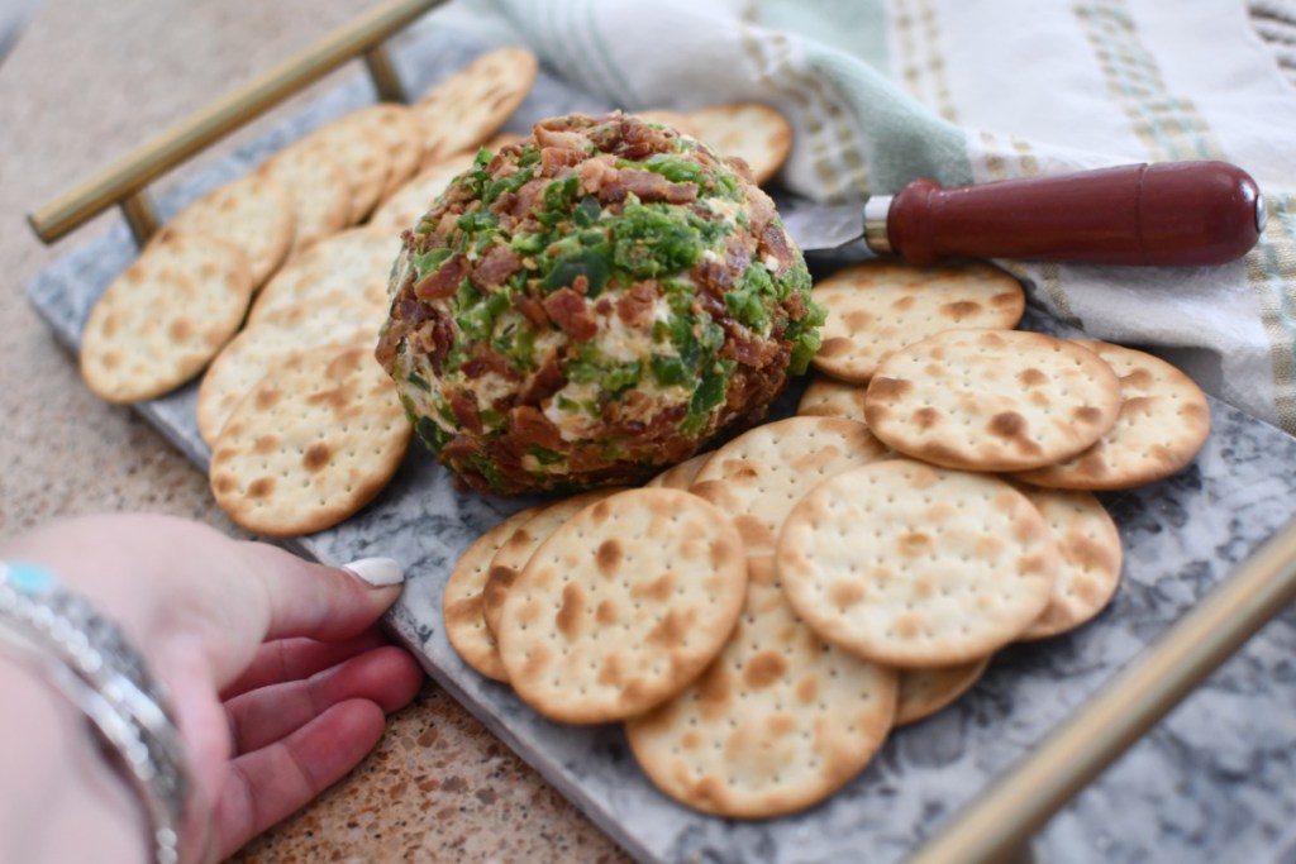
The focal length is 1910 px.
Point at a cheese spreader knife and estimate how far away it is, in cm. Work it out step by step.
Pixel: (1057, 216)
Endpoints: (785, 224), (1262, 209)
Size in pixels = sqrt((1262 - 785)^2 + (224 - 209)^2) = 477 px
Physical size ≈ 12.3 cm
Depth = focal length * physical size / size in pixels = 1910 * 12.3 / 477 = 49.3 cm
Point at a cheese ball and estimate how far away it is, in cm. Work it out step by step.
Pixel: (594, 308)
Endpoints: (391, 373), (792, 246)
Size in pixels = sqrt((792 - 391)^2 + (373 - 246)^2) = 421 px
Physical size ≈ 10.2 cm
Depth = focal length * physical size / size in pixels = 1910 * 10.2 / 421 = 46.3 cm
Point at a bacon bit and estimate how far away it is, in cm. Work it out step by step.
Pixel: (656, 186)
Endpoints: (616, 176), (696, 197)
Size in pixels = sqrt((696 - 616)^2 + (197 - 176)^2) = 83 px
Physical size ≈ 2.0 cm
Depth = focal length * physical size / size in pixels = 1910 * 2.0 / 83 = 46.0 cm
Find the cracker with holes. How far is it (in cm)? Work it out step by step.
Pixel: (916, 562)
Endpoints: (776, 554), (1057, 571)
Size in pixels = sqrt((1057 - 776)^2 + (571 - 554)^2) = 282 px
Physical size ≈ 6.3 cm
Depth = focal length * physical size / size in pixels = 1910 * 6.3 / 282 = 42.7 cm
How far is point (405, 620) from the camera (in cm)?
47.6
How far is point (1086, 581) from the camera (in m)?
0.43
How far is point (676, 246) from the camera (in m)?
0.45
